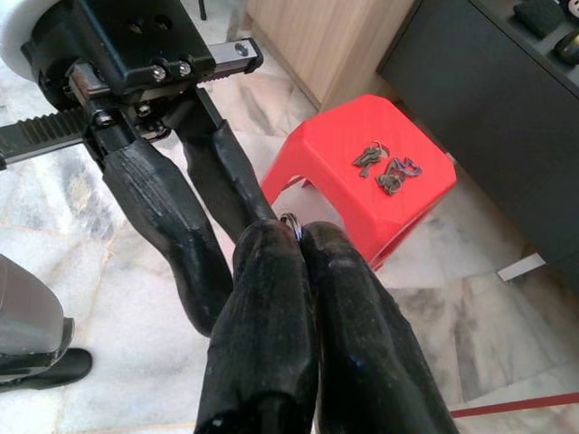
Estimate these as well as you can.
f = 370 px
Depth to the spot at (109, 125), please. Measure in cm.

12

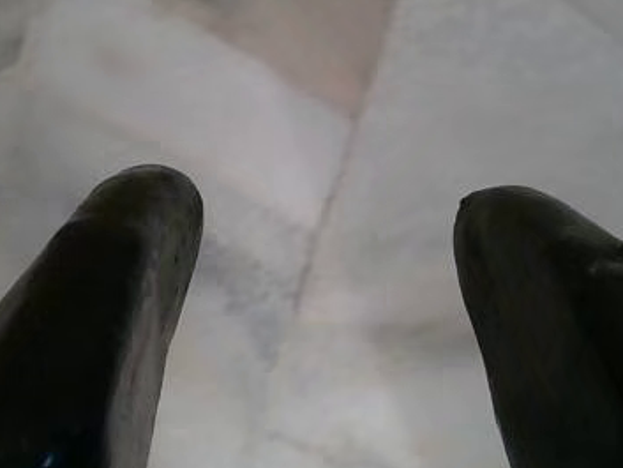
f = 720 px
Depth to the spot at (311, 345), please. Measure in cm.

68

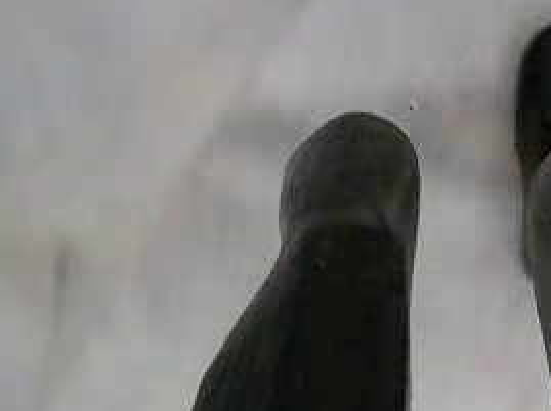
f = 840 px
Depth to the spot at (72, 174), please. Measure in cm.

68

